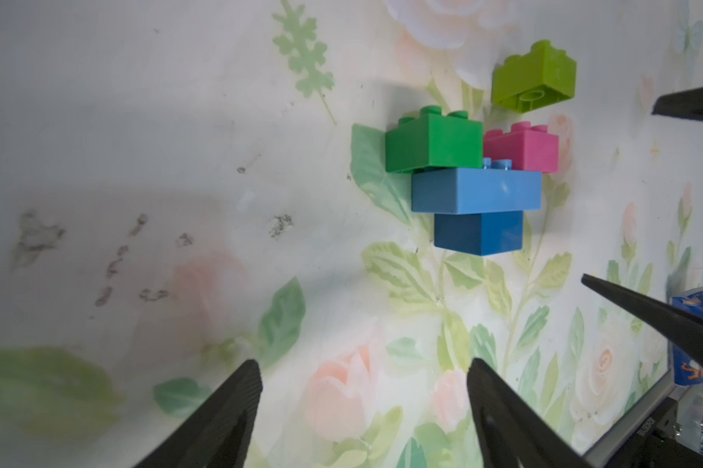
### With image rows numbered from the top starting at zero, is the row number of the green brick near x=434, y=145 smaller than that of the dark blue brick near x=479, y=234?
a: yes b: no
a

### In standard image coordinates, where y grows downward, which of the green brick near x=434, y=145 or the dark blue brick near x=479, y=234 has the smaller y value?
a: the green brick b: the dark blue brick
a

### For the loose lime brick near x=533, y=78 to be kept by the crop, which half of the frame should be trimmed off, left or right?
a: right b: left
b

